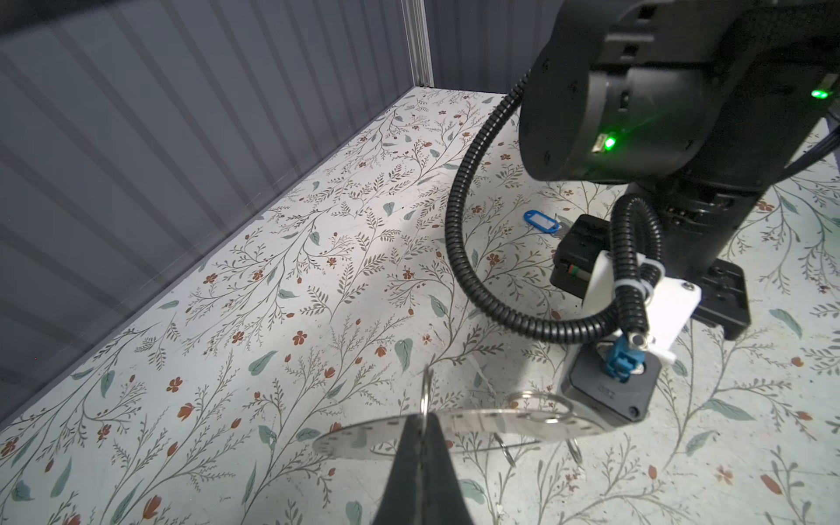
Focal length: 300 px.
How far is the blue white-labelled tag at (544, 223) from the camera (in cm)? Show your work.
Actual size ≈ 4.7 cm
Edges: (524, 213), (558, 230)
Size in the image = √((558 - 524)² + (230 - 213)²) = 38 px
Distance = focal length · actual size / size in the image = 300 · 4.7 / 38 = 37.1 cm
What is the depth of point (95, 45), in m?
0.329
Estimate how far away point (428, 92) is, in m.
0.695
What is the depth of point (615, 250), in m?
0.141
